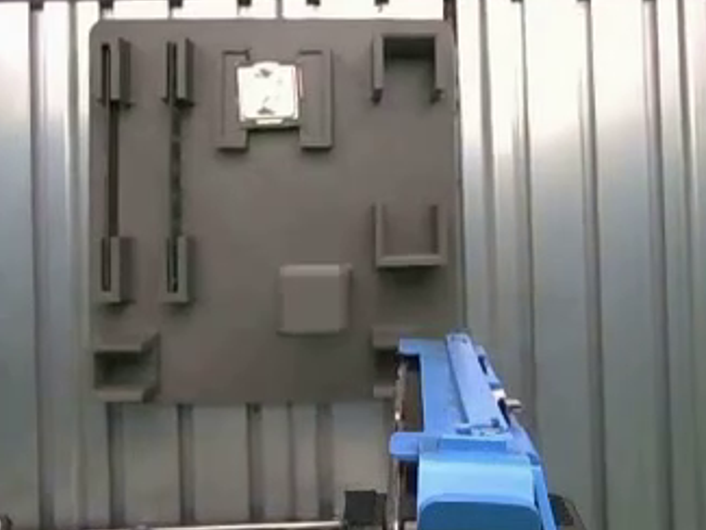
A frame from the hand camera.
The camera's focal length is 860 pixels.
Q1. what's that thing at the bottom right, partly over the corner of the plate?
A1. it's a blue plastic mechanism that looks like part of a gripper.

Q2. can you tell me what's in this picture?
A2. a grey plate with raised slots and brackets sits on a grooved metal surface, with a small shiny piece near its top and a blue gripper-like part coming in from below.

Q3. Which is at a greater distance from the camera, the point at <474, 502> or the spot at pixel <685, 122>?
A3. The spot at pixel <685, 122>

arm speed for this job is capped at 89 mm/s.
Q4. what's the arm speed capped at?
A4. it's capped at 89 mm/s.

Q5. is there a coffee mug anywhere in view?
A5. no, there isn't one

